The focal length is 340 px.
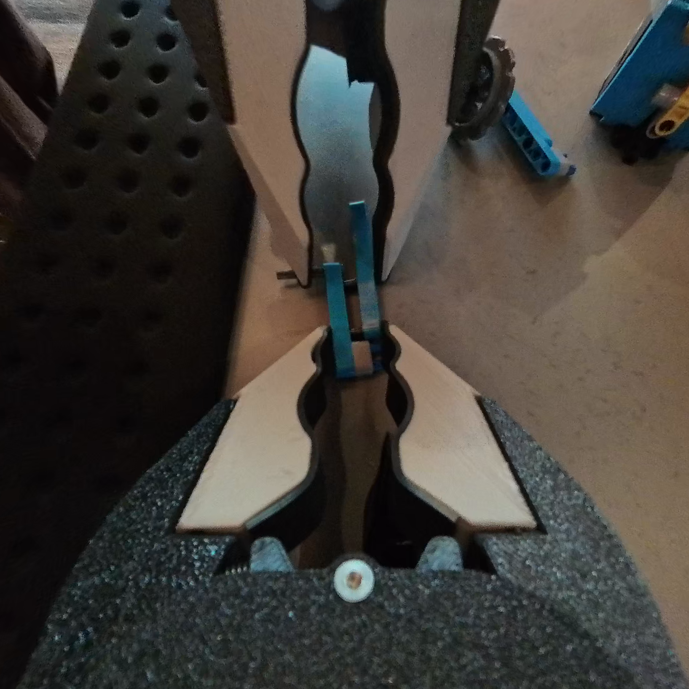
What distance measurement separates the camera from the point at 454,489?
67mm

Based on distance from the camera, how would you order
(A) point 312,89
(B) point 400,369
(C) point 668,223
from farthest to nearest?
(A) point 312,89
(C) point 668,223
(B) point 400,369

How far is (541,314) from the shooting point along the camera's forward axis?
6.19 inches

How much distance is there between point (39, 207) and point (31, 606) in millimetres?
157

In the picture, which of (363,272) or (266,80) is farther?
(363,272)

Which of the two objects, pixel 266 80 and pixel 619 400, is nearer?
pixel 266 80

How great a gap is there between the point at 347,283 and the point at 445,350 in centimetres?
5.6

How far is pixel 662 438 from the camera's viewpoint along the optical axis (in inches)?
5.39

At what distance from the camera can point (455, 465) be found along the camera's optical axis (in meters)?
0.07

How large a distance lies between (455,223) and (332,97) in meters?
0.10

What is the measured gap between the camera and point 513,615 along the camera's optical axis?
0.04 metres

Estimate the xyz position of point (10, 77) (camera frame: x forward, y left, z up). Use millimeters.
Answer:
(213, 190, 151)

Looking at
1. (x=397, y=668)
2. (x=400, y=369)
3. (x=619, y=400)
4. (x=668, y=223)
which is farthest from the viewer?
(x=668, y=223)

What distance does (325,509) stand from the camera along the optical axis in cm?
13.6

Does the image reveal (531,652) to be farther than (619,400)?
No

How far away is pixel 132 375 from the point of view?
13.7 cm

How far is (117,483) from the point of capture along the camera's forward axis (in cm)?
12.4

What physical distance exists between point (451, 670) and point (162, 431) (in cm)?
12.4

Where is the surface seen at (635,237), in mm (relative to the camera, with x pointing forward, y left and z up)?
(167, -146, 53)

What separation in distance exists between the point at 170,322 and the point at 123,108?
114 mm

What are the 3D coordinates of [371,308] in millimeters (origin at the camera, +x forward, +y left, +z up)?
(152, -13, 15)

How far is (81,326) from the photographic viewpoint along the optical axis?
0.470 ft

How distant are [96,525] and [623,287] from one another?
243mm
